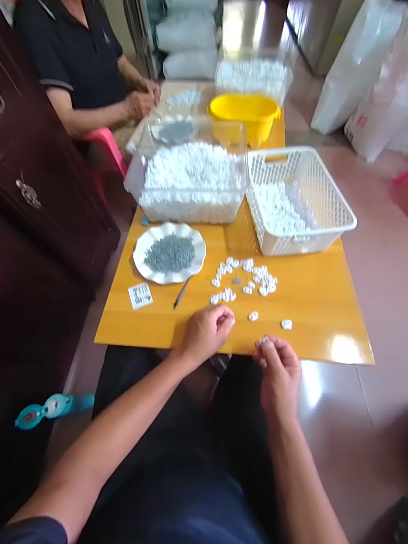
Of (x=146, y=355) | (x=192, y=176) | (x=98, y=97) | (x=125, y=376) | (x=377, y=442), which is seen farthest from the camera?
(x=98, y=97)

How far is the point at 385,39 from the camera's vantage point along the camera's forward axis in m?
1.222

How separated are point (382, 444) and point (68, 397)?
1102 millimetres

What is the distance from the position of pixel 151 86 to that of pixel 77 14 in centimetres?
31.2

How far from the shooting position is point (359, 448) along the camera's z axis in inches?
32.10

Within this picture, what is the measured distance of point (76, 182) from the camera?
2.767 feet

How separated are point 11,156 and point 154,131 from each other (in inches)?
18.84

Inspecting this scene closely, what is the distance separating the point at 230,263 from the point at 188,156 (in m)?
0.372

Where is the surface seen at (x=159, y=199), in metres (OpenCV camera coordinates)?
(-0.114, -0.184, 0.551)

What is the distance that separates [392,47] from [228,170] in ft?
4.876

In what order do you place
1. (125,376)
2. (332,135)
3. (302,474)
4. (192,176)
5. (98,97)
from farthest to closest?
(332,135) → (98,97) → (192,176) → (125,376) → (302,474)

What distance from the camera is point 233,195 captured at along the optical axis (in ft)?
1.814

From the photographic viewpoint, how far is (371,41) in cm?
128.9

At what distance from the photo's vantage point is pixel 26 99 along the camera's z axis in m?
0.605

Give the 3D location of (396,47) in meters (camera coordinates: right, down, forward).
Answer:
(1.062, -1.238, 1.190)

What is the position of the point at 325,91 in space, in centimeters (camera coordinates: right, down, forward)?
(91.7, -135.9, 162.9)

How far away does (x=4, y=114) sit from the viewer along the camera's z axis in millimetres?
541

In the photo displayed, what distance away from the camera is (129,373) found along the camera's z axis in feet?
1.707

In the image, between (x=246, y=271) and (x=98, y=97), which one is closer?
(x=246, y=271)

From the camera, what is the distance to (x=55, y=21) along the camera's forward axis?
0.721 m

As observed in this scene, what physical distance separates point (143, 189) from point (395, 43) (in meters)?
1.696

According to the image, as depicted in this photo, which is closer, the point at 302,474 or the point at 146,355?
the point at 302,474

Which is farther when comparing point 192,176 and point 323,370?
point 323,370
